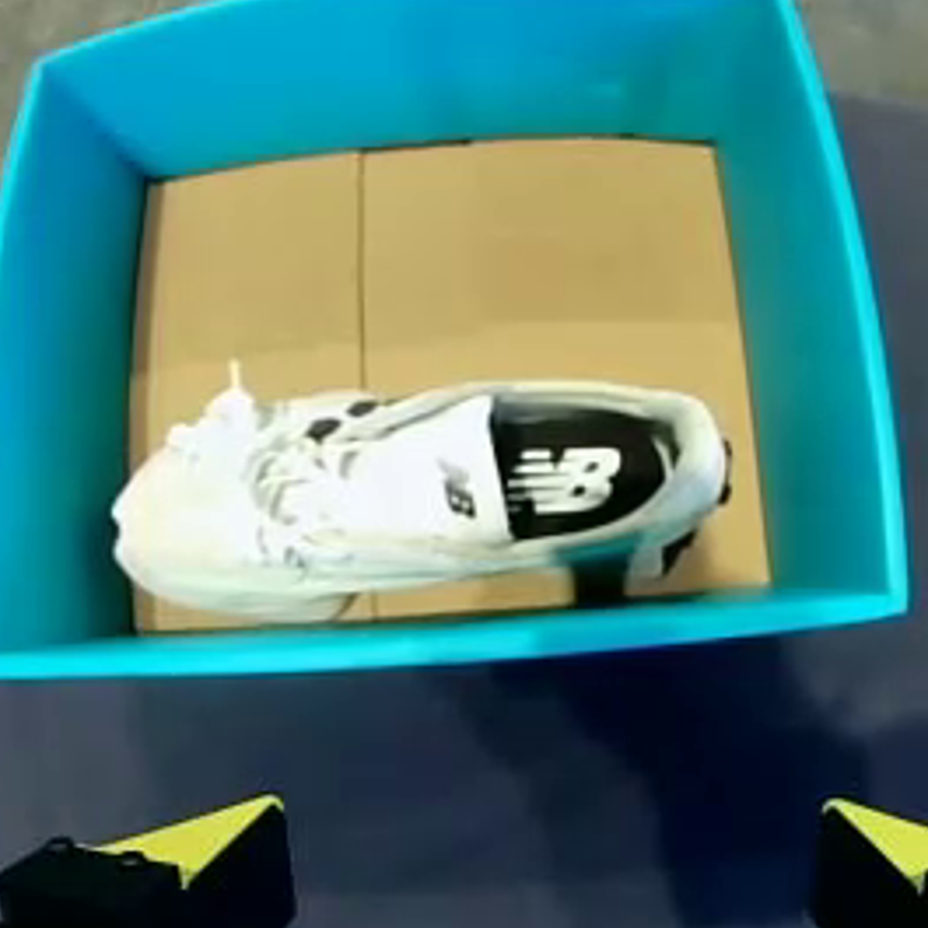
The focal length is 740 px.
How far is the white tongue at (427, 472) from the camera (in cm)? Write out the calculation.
Actual span ≈ 4.5 cm
Endpoints: (427, 418), (427, 537)
Span in pixels = 537 - 418 = 119 px
Depth = focal length · actual span / span in pixels = 740 · 4.5 / 119 = 28.0 cm
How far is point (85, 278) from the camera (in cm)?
31.8
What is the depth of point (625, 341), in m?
0.390
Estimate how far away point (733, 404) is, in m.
0.391
